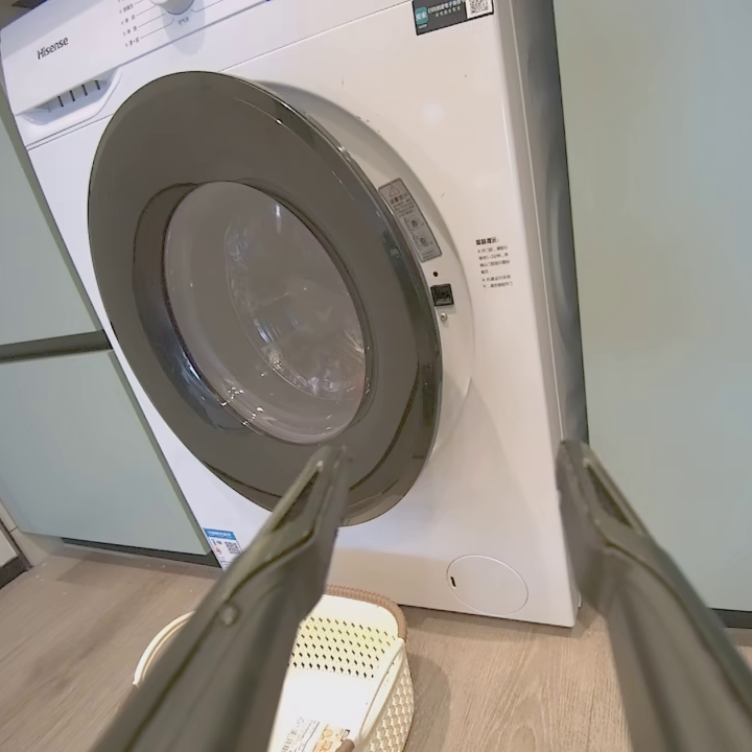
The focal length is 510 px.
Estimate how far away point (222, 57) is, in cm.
48.0
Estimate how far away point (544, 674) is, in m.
0.644
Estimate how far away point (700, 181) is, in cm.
41.0
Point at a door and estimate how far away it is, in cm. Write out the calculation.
Pixel: (397, 314)
Endpoints: (134, 93), (396, 503)
Apparent size = sqrt((396 - 134)**2 + (503 - 93)**2) = 487 px
Physical size ~ 50.3 cm
Distance from the camera = focal length * physical size / apparent size = 510 * 50.3 / 487 = 52.7 cm
